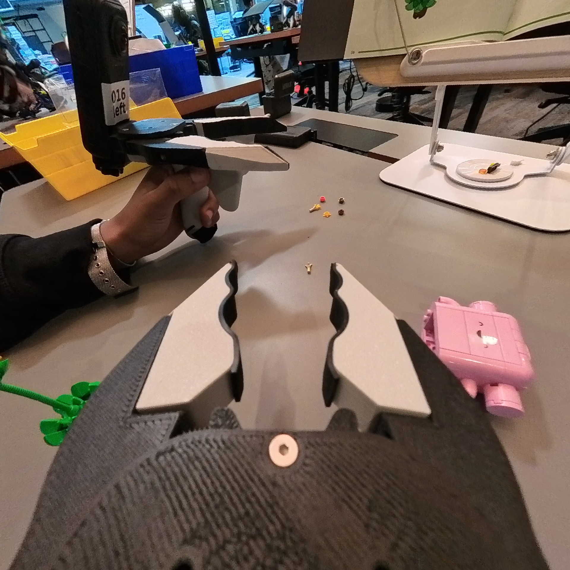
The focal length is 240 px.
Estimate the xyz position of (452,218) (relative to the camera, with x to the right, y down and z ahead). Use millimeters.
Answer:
(195, -78, 279)

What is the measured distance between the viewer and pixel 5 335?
223 mm

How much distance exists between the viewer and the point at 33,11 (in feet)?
13.062

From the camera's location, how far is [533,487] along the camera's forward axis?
0.408 ft

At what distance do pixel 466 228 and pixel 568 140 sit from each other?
2053mm

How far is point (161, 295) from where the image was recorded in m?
0.255

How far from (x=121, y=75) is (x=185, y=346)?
0.253 m

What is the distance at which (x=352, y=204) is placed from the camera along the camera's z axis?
324 millimetres

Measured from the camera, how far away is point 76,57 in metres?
0.176

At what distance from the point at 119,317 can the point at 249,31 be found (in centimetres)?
321.1

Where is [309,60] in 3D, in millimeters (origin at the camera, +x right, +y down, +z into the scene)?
(28, -259, 276)

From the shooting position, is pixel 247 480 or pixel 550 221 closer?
pixel 247 480

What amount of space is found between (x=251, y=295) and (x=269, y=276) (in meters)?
0.030

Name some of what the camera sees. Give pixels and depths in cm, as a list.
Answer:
- pink block (475, 348): 14.1 cm

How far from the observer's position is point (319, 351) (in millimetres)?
190

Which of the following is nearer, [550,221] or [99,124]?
[99,124]

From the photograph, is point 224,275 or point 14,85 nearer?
point 224,275

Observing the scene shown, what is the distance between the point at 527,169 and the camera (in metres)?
0.310
